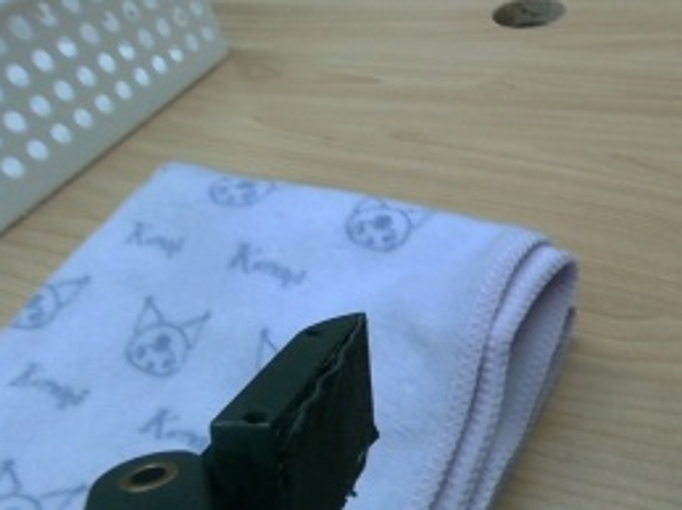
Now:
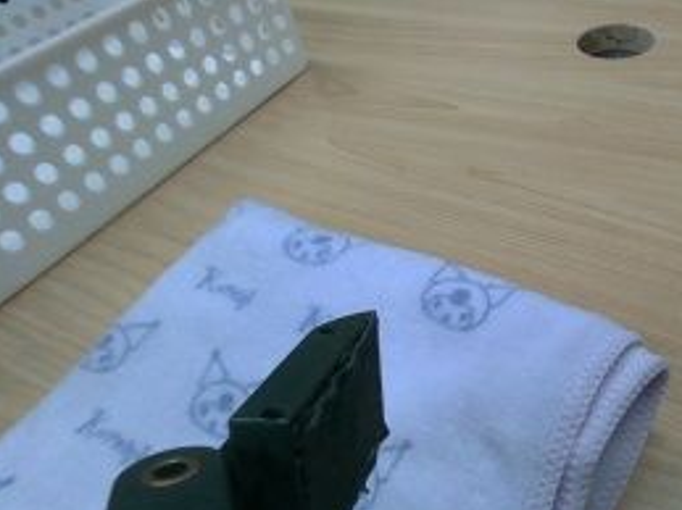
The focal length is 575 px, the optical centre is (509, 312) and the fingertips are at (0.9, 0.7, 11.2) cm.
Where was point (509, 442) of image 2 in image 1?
[431, 334]
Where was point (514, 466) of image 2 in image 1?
[437, 354]
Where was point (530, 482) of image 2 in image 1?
[453, 365]
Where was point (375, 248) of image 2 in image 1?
[299, 189]
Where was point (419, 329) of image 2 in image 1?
[346, 254]
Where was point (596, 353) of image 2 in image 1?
[506, 250]
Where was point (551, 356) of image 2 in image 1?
[467, 259]
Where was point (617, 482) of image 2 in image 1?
[537, 370]
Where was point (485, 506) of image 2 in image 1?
[414, 394]
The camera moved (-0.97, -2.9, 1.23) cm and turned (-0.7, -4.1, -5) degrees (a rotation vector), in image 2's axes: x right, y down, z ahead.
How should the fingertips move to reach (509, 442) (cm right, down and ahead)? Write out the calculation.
In image 1: (431, 334)
Lens distortion: small
Without the rotation = (431, 334) rotated by (0.7, 4.1, 5) degrees = (471, 322)
Shift in y = 322 - 442 = -120 px
Pixels from centre = 322 - 312 = 10 px
Depth = (focal length × move down - pixels from centre × move ahead) / shift = (575 × (-2.9) - 10 × 1.23) / (-120) = (-1667.5 - 12.3) / (-120) = -1679.8 / (-120) = 14.0 cm
Right of the camera = (x - centre x) × depth / focal length = (509 - 509) × 14.0 / 575 = 0.0 cm
Down from the camera = (y - centre y) × depth / focal length = (442 - 312) × 14.0 / 575 = 3.2 cm
Offset = (right, down, depth) - fingertips = (0.0, 3.2, 14.0) - (0.9, 0.7, 11.2) = (-0.9, 2.5, 2.8) cm
Between the fingers? no
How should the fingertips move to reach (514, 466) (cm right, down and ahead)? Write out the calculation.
In image 1: (437, 354)
Lens distortion: small
Without the rotation = (437, 354) rotated by (0.7, 4.1, 5) degrees = (475, 342)
Shift in y = 342 - 466 = -124 px
Pixels from centre = 342 - 312 = 30 px
Depth = (focal length × move down - pixels from centre × move ahead) / shift = (575 × (-2.9) - 30 × 1.23) / (-124) = (-1667.5 - 36.9) / (-124) = -1704.4 / (-124) = 13.7 cm
Right of the camera = (x - centre x) × depth / focal length = (514 - 509) × 13.7 / 575 = 0.1 cm
Down from the camera = (y - centre y) × depth / focal length = (466 - 312) × 13.7 / 575 = 3.7 cm
Offset = (right, down, depth) - fingertips = (0.1, 3.7, 13.7) - (0.9, 0.7, 11.2) = (-0.8, 3.0, 2.5) cm
Between the fingers? no
